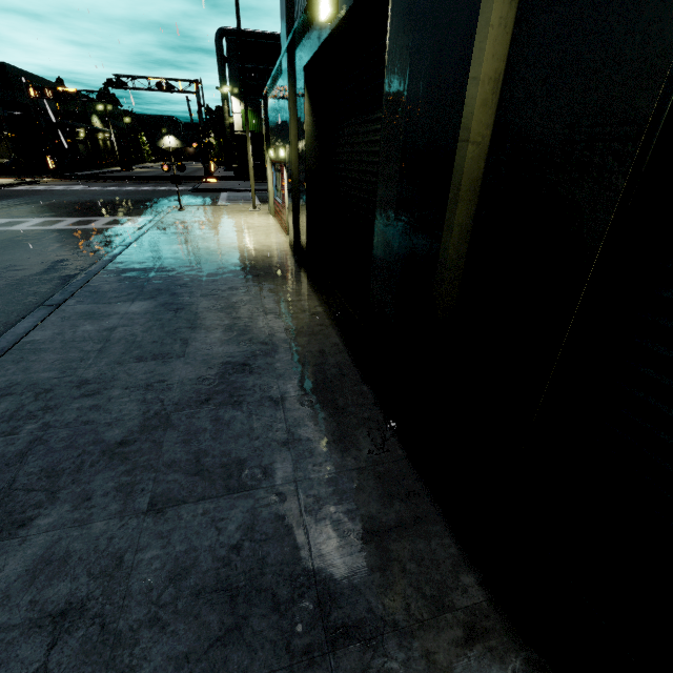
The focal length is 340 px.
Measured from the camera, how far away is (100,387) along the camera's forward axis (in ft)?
13.9

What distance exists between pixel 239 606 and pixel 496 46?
12.7 ft

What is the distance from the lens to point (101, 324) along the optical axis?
19.0 feet

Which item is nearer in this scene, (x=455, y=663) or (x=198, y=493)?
(x=455, y=663)

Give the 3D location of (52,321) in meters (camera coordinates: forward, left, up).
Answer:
(5.86, 4.95, 0.27)

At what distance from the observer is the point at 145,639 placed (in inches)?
80.8

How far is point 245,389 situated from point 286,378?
0.56 m

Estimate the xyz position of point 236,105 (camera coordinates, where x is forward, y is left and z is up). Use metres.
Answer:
(42.81, 12.78, 29.37)

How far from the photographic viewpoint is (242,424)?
3.72 m

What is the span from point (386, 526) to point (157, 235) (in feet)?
42.3

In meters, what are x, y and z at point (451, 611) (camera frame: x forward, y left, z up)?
(2.22, -0.76, -1.81)

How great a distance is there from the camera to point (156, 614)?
2168 mm

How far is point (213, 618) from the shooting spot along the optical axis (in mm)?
2154

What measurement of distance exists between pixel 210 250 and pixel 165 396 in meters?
7.39

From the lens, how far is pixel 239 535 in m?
2.63

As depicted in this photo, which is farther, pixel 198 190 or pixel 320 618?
pixel 198 190

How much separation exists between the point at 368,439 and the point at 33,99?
54.9 metres

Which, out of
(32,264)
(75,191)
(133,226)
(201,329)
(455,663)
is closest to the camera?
(455,663)

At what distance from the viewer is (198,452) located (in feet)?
11.0

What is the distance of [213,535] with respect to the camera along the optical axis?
262 centimetres

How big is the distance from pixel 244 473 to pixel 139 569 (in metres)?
1.00

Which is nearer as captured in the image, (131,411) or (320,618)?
(320,618)

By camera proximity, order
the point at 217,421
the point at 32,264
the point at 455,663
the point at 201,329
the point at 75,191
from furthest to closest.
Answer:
1. the point at 75,191
2. the point at 32,264
3. the point at 201,329
4. the point at 217,421
5. the point at 455,663
